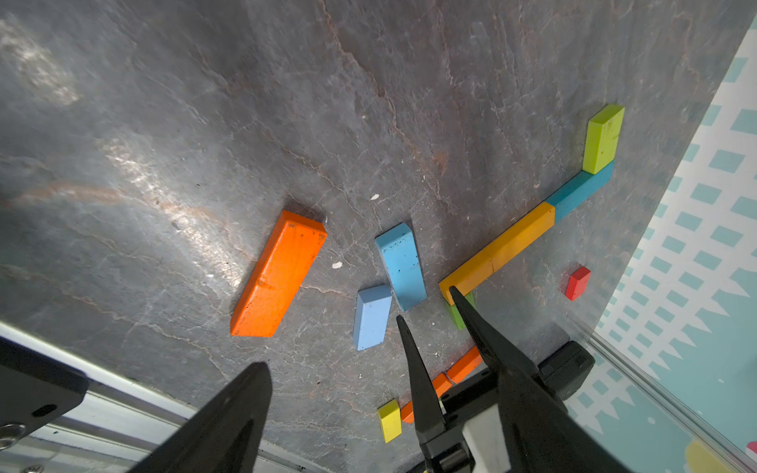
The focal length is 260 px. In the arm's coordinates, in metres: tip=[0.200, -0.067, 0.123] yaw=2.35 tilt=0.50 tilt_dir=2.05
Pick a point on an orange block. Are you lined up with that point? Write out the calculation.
Orange block: at (298, 235)
Spot straight below the gripper: (310, 231)
Offset right in the picture: about -0.008 m
Offset up in the picture: about -0.001 m
Picture right, in the arm's axes = (cos(yaw), sin(yaw)) = (cos(2.35), sin(2.35)) = (-0.703, 0.711)
Picture up, in the arm's axes = (-sin(yaw), cos(yaw)) = (-0.711, -0.703)
Move = offset right * picture right + offset up * picture up = -0.008 * (-0.703, 0.711) + (-0.001) * (-0.711, -0.703) = (0.006, -0.005) m
New position = tip + move = (0.200, -0.067) + (0.006, -0.005) = (0.206, -0.072) m
Length of the move = sqrt(0.006^2 + (-0.005)^2) = 0.008 m
Lined up (within 0.02 m)? 0.008 < 0.02, so yes
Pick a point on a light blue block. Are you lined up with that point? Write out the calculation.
Light blue block: at (395, 243)
Spot straight below the gripper: (310, 231)
Offset right in the picture: about 0.062 m
Offset up in the picture: about -0.032 m
Picture right, in the arm's axes = (cos(yaw), sin(yaw)) = (cos(2.35), sin(2.35)) = (-0.703, 0.711)
Picture up, in the arm's axes = (-sin(yaw), cos(yaw)) = (-0.711, -0.703)
Move = offset right * picture right + offset up * picture up = 0.062 * (-0.703, 0.711) + (-0.032) * (-0.711, -0.703) = (-0.021, 0.067) m
New position = tip + move = (0.200, -0.067) + (-0.021, 0.067) = (0.179, 0.000) m
Length of the move = sqrt((-0.021)^2 + 0.067^2) = 0.070 m
Lined up (within 0.02 m)? 0.070 >= 0.02, so no
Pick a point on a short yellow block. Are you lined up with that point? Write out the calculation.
Short yellow block: at (390, 409)
Spot straight below the gripper: (310, 231)
Offset right in the picture: about 0.063 m
Offset up in the picture: about -0.307 m
Picture right, in the arm's axes = (cos(yaw), sin(yaw)) = (cos(2.35), sin(2.35)) = (-0.703, 0.711)
Picture up, in the arm's axes = (-sin(yaw), cos(yaw)) = (-0.711, -0.703)
Move = offset right * picture right + offset up * picture up = 0.063 * (-0.703, 0.711) + (-0.307) * (-0.711, -0.703) = (0.174, 0.261) m
New position = tip + move = (0.200, -0.067) + (0.174, 0.261) = (0.374, 0.194) m
Length of the move = sqrt(0.174^2 + 0.261^2) = 0.314 m
Lined up (within 0.02 m)? 0.314 >= 0.02, so no
